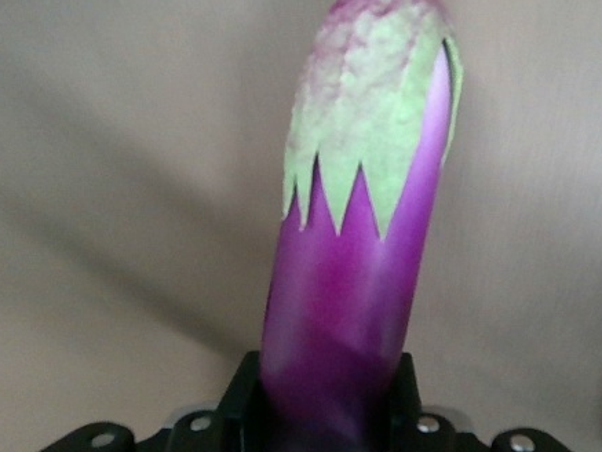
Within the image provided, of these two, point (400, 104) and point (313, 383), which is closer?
point (400, 104)

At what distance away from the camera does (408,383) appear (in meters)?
0.139

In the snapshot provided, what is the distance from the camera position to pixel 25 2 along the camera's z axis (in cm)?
15.6

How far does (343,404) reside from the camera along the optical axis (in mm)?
122

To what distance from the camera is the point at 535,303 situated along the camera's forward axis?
16.7cm

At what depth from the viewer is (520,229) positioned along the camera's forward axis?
161mm

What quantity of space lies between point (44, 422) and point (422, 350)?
0.133m

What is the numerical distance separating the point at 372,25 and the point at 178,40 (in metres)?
0.077

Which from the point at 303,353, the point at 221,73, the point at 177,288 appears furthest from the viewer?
the point at 177,288

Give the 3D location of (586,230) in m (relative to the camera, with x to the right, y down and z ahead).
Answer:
(0.089, 0.002, 0.159)

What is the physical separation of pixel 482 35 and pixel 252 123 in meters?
0.072

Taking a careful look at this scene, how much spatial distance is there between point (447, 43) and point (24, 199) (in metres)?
0.138

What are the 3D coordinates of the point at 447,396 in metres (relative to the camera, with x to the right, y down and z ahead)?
(0.050, 0.058, 0.180)

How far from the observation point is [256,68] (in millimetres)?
155

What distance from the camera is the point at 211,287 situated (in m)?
0.176

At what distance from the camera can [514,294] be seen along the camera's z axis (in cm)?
16.7

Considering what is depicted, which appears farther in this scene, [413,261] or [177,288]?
[177,288]

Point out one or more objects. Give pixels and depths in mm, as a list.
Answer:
- eggplant [357,279]: 112 mm
